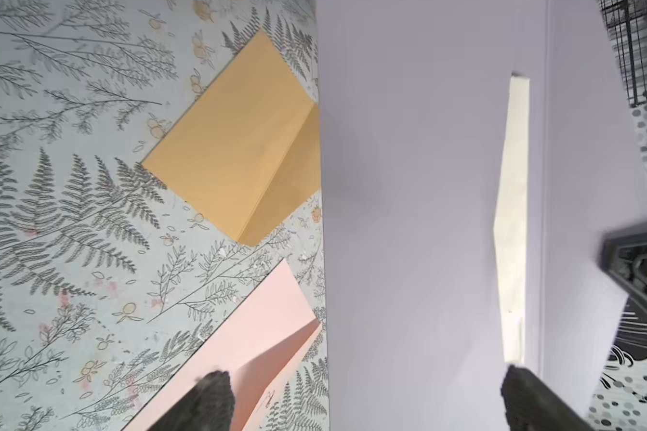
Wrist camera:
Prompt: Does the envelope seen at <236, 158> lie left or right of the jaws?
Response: left

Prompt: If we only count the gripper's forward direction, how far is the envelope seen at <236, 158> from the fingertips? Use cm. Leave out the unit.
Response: 27.0

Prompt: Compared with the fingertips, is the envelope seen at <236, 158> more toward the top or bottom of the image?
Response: top

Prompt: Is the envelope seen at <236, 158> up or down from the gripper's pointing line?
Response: down

